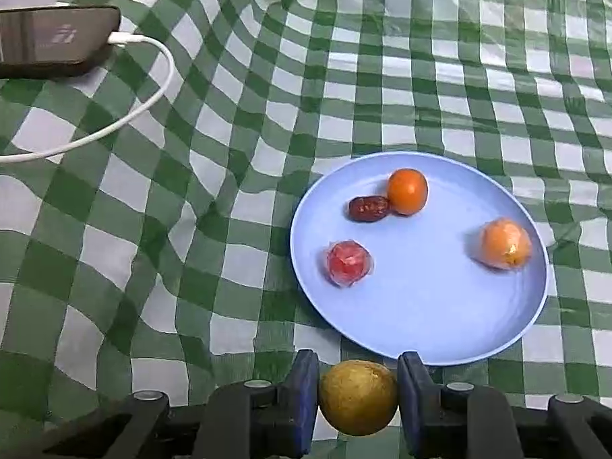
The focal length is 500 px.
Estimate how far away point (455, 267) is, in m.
0.384
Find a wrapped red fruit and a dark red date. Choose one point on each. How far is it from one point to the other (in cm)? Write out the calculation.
Wrapped red fruit: at (347, 263), depth ≈ 34.7 cm
Dark red date: at (369, 209), depth ≈ 39.4 cm
Gap across the image ≈ 4.3 cm
Depth gap = 39.4 − 34.7 = 4.7 cm
Distance = √(gap across the image² + depth gap²) = √(4.3² + 4.7²) = 6.4 cm
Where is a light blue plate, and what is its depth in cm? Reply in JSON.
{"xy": [430, 324], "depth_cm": 35.2}
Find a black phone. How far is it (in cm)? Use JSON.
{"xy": [15, 42], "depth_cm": 25.4}
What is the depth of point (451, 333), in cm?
34.9
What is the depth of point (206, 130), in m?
0.381
